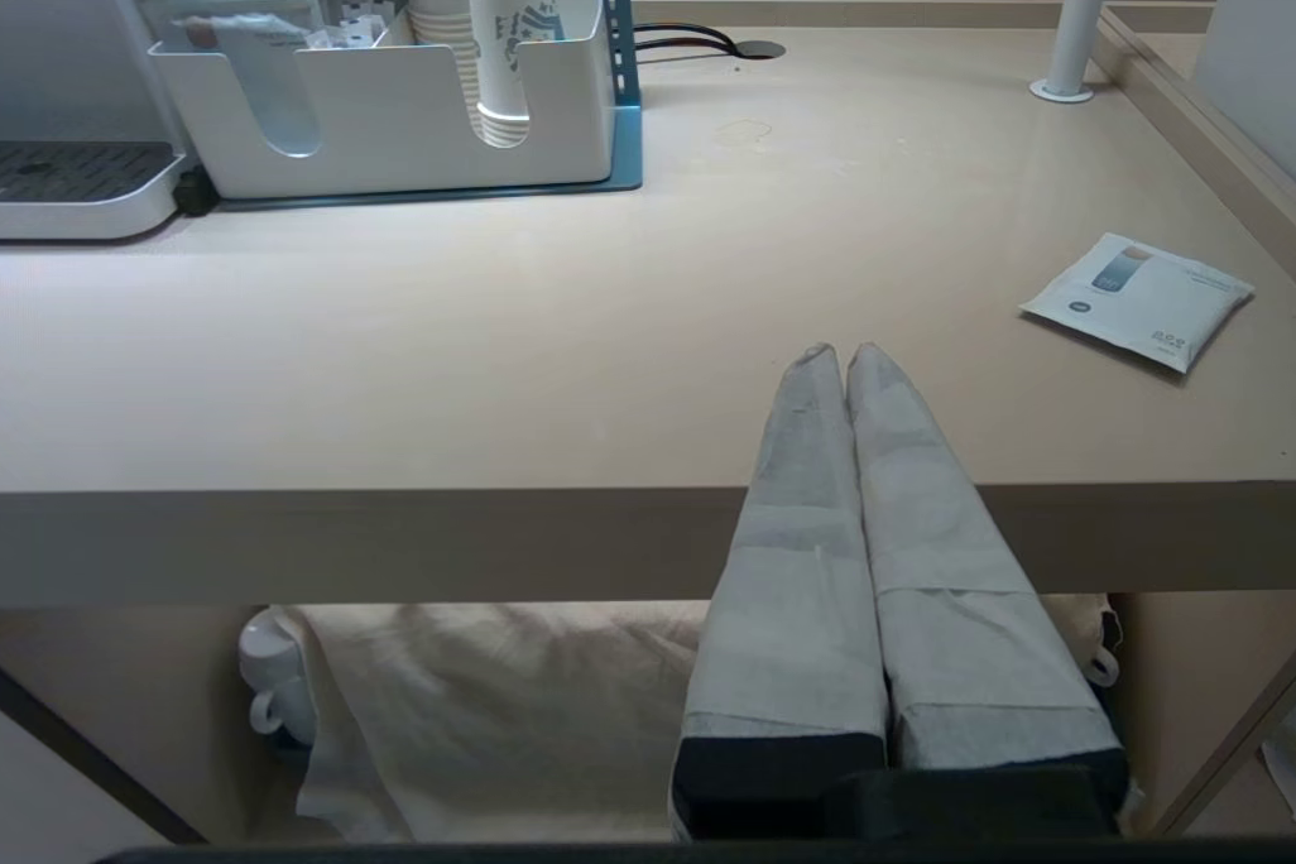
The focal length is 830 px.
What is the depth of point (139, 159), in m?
0.569
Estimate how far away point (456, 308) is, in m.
0.485
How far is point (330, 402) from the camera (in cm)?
42.3
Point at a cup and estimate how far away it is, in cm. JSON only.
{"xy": [516, 19], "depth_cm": 52.8}
